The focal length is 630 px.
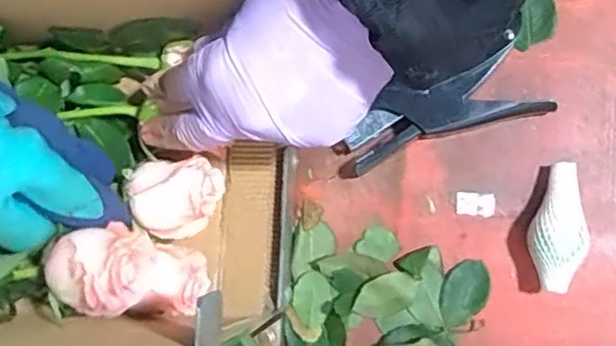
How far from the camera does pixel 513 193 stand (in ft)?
1.375

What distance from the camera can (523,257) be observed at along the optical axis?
0.413 m

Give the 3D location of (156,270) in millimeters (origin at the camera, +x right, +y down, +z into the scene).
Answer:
(-77, 49, 356)

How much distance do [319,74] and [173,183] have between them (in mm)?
114

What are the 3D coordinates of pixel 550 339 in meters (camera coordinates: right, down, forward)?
(0.161, 0.109, 0.411)

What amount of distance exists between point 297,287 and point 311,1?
0.709 ft

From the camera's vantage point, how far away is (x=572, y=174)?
39.7 cm

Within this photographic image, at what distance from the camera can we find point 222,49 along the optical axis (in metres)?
0.287

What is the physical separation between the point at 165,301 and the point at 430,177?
18.4cm

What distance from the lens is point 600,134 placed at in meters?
0.413

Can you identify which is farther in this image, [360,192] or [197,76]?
[360,192]

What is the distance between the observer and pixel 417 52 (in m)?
0.248

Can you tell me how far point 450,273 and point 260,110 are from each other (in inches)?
7.74

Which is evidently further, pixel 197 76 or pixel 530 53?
pixel 530 53

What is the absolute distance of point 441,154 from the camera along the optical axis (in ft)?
1.409

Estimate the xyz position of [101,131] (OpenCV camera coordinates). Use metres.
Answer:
(-0.116, -0.026, 0.382)

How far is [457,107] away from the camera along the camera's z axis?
40.6 centimetres

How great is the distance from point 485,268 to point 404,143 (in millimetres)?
99

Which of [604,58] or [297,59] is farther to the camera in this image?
[604,58]

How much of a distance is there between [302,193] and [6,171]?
183 mm

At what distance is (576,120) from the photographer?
415 mm
